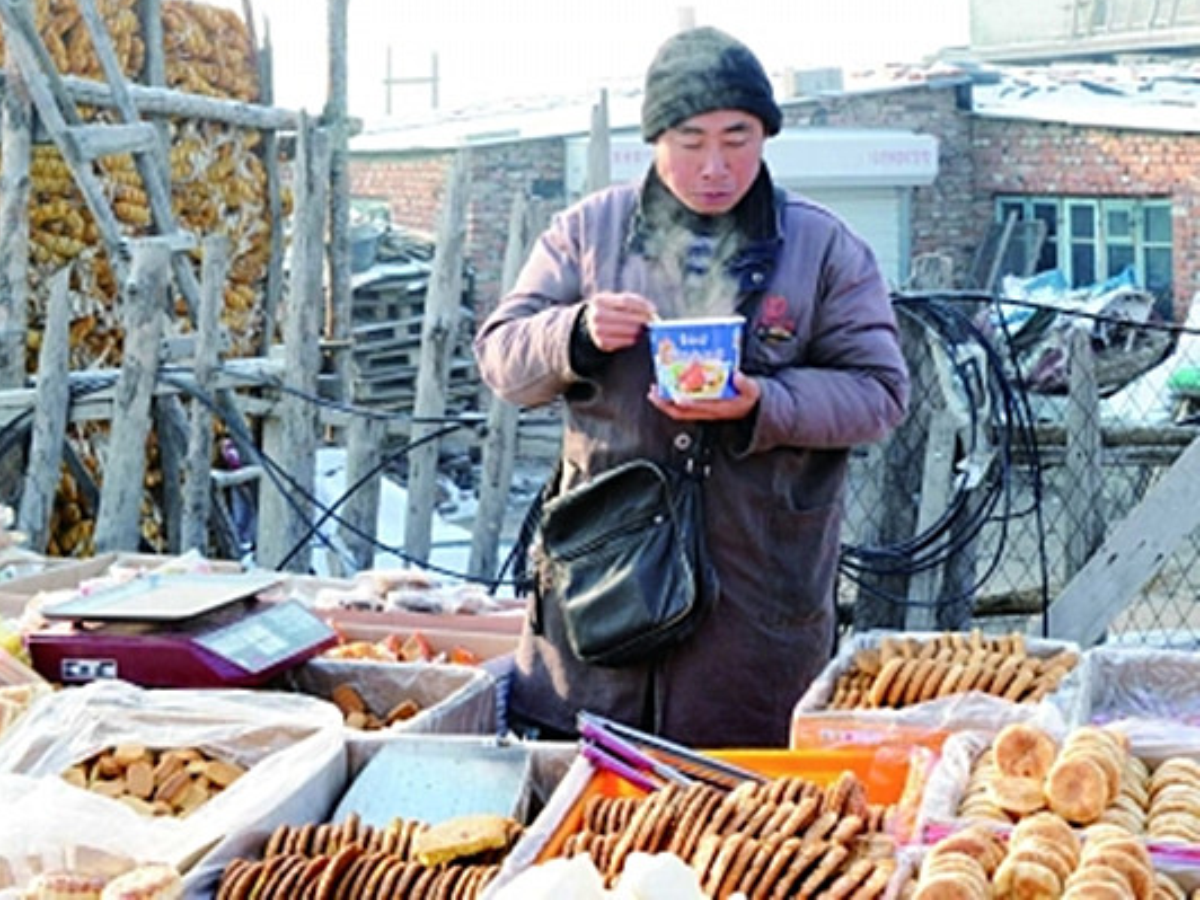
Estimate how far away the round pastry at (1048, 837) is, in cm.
235.7
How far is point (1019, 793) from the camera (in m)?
2.54
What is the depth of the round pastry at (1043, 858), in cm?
227.3
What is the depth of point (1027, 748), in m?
2.62
